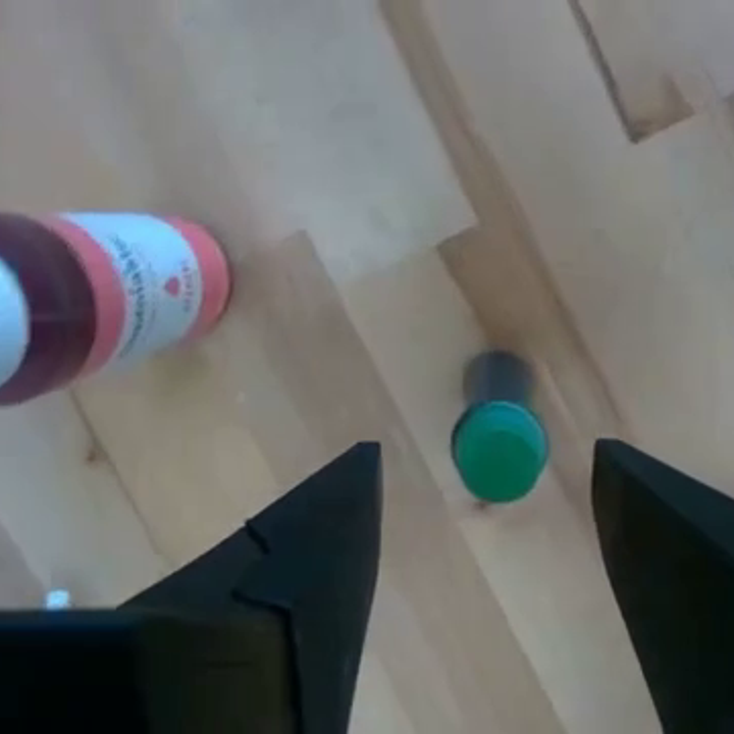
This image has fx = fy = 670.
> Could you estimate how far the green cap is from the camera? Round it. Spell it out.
Five inches.
